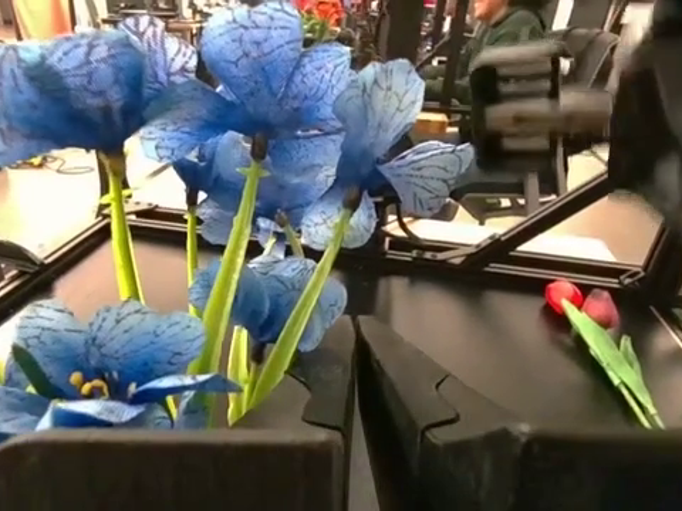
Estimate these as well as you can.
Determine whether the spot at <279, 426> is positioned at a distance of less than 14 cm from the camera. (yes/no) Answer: Yes
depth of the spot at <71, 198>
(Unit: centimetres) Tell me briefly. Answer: Measured from the camera, the spot at <71, 198> is 299.9 cm away.
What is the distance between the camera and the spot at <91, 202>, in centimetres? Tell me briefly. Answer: Looking through the camera, the spot at <91, 202> is about 296.6 cm away.
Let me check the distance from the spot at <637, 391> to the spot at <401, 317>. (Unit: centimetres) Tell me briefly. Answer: The estimated distance from the spot at <401, 317> to the spot at <637, 391> is 22.8 cm.
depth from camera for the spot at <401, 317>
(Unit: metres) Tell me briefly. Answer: The spot at <401, 317> appears at a camera distance of 0.524 m.
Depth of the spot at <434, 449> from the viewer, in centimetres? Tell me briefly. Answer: From where the picture was taken, the spot at <434, 449> is about 5.7 cm away.
